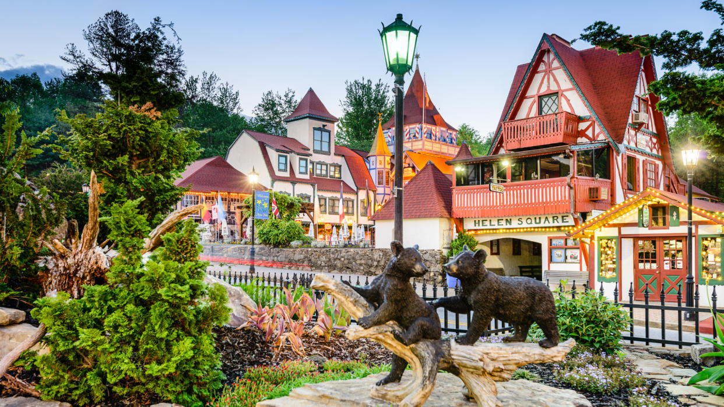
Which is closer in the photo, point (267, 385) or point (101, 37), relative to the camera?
point (267, 385)

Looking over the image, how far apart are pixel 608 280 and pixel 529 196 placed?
4.50 m

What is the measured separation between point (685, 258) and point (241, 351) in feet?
47.8

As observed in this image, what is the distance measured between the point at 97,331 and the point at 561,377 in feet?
16.9

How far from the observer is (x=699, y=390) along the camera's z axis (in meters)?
5.74

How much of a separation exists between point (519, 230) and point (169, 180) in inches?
629

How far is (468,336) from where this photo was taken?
4047 millimetres

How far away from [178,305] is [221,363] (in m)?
1.01

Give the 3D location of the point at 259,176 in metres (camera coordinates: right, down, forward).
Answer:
(-8.63, -2.26, 40.66)

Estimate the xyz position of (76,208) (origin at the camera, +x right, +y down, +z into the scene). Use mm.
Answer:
(-4460, 73, 7531)

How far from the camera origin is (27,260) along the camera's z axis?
6.29 m

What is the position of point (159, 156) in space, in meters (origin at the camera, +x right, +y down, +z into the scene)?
(-3.05, -0.70, 7.27)

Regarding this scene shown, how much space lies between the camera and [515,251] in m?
23.7

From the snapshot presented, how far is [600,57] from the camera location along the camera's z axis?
2231cm

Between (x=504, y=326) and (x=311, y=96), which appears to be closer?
(x=504, y=326)

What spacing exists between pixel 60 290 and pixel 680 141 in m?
45.9

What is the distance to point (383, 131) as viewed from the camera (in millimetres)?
45094

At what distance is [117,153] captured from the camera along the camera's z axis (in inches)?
278

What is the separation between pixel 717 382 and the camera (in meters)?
5.75

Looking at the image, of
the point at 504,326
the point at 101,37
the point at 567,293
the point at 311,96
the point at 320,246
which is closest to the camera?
the point at 567,293

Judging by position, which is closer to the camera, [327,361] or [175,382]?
[175,382]

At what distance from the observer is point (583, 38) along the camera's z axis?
410 inches

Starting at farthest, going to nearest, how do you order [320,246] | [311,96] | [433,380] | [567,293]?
[311,96] > [320,246] > [567,293] > [433,380]
